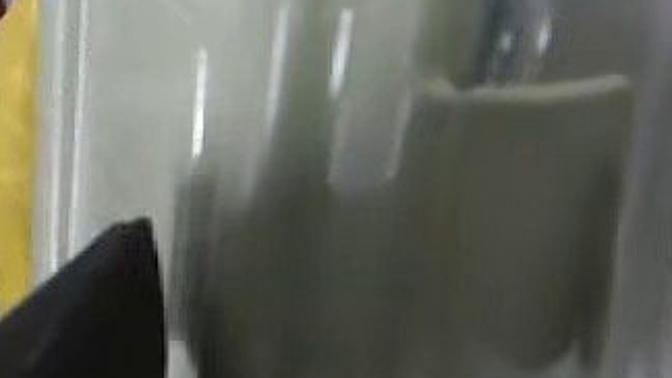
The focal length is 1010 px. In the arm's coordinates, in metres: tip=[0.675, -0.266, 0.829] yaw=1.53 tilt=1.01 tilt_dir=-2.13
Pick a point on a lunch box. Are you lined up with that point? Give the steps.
Lunch box: at (343, 127)
Where the gripper would land if lowered vertically: (418, 283)
Gap right in the image ≈ 0.010 m (as if seen from straight overhead; perspective puts the point's pixel left of the landing spot)
Gap up in the image ≈ 0.019 m
Image right, in the arm's axes = (cos(yaw), sin(yaw)) = (cos(1.53), sin(1.53)) = (0.041, 0.999)
Image up, in the arm's axes = (-sin(yaw), cos(yaw)) = (-0.999, 0.041)
Move = gap right × image right + gap up × image up = 0.010 × (0.041, 0.999) + 0.019 × (-0.999, 0.041) = (-0.019, 0.011) m
Target = tip + move = (0.675, -0.266) + (-0.019, 0.011) = (0.656, -0.255) m
Length of the move = √((-0.019)² + 0.011²) = 0.022 m
Lined up (within 0.02 m)? 0.022 ≥ 0.02, so no
